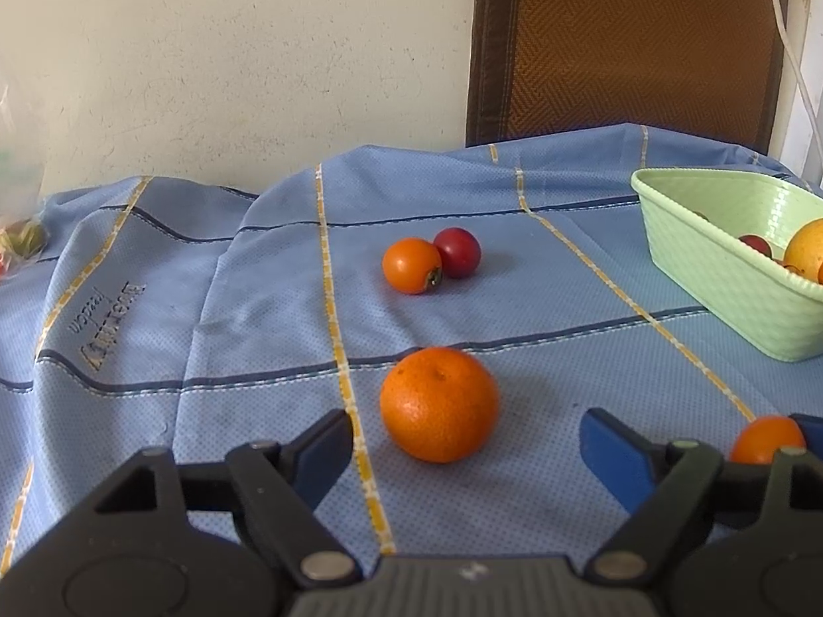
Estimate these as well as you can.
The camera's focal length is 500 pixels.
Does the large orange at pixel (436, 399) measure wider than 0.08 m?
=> nope
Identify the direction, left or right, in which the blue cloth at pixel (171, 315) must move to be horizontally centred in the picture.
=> right
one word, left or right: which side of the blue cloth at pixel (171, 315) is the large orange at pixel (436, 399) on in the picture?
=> right
